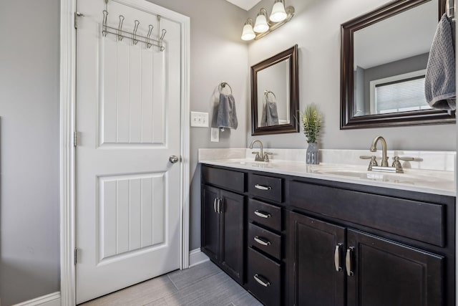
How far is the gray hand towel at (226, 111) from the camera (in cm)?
196.2
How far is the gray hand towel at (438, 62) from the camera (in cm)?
79.9
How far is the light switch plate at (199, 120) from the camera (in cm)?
191.7
